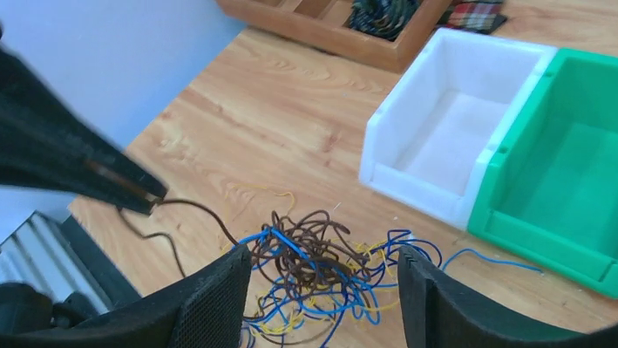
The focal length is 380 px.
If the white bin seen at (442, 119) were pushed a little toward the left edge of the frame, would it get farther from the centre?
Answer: No
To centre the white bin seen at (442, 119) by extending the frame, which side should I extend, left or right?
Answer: Right
